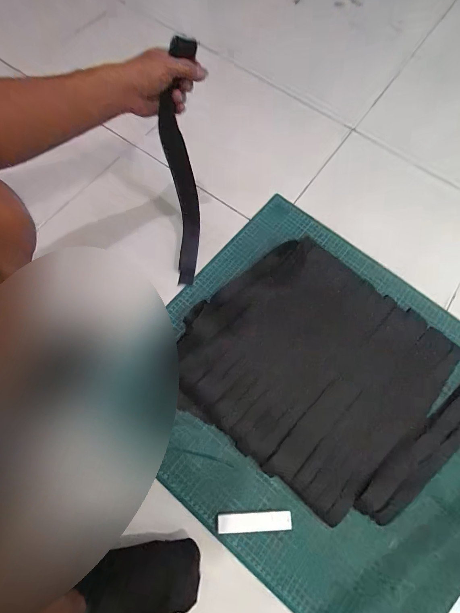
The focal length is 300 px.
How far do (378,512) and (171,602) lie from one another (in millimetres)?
342

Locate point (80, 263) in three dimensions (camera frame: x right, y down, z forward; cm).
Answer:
(-33.5, -9.7, 68.1)

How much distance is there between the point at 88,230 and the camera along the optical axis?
0.693 metres

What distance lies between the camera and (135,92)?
417mm

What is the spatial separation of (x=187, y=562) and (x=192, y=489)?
0.094m

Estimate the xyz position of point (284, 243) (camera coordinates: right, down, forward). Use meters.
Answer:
(0.118, -0.138, 0.661)

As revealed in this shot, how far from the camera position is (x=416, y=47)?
110.6 centimetres

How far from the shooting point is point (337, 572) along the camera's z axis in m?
0.470

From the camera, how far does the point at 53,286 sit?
2.149 ft

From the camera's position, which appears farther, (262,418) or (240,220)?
(240,220)

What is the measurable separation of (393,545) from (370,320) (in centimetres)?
37.0

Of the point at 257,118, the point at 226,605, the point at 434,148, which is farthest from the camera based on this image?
the point at 434,148

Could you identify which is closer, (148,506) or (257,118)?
(148,506)

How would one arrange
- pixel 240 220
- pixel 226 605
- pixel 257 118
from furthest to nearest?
pixel 257 118 > pixel 240 220 > pixel 226 605

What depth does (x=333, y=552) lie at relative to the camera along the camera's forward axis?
47.6 cm

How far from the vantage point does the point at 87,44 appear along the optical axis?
0.913m

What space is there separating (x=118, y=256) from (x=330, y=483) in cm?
61.2

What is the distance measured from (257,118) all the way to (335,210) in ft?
1.331

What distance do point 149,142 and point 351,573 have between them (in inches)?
35.78

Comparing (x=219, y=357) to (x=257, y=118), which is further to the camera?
(x=257, y=118)

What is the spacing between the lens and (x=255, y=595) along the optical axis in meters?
0.466

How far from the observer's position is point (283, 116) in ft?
3.283

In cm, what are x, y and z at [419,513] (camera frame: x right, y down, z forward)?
(31.9, 35.0, 51.3)
